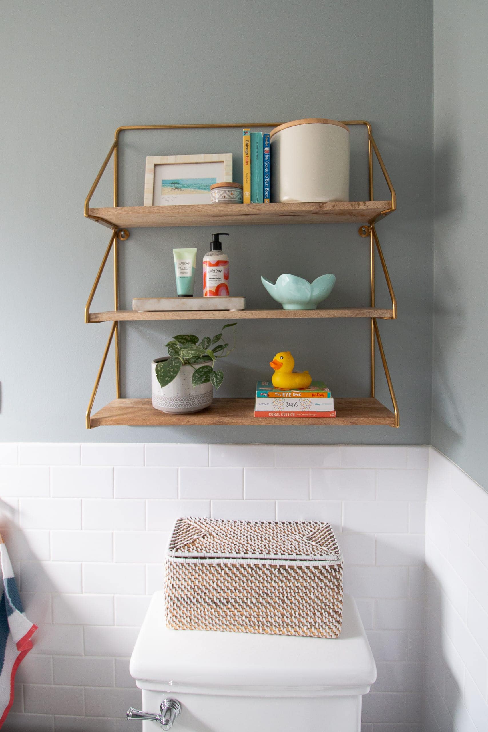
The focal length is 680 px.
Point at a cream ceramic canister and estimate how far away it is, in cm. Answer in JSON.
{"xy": [310, 161], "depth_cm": 144.7}
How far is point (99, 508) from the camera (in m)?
1.732
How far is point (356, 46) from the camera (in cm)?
160.3
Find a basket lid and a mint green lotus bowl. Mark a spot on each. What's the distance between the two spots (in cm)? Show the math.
Basket lid: pixel (254, 540), depth ≈ 157.2 cm
Mint green lotus bowl: pixel (300, 290), depth ≈ 147.5 cm
Gap in the image plane ≈ 57.8 cm
Depth gap = 157.2 − 147.5 = 9.7 cm
Straight-line distance = √(gap in the image plane² + depth gap²) = √(57.8² + 9.7²) = 58.6 cm
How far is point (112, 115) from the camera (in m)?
1.651
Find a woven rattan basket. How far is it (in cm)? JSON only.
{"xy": [254, 577], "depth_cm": 149.7}
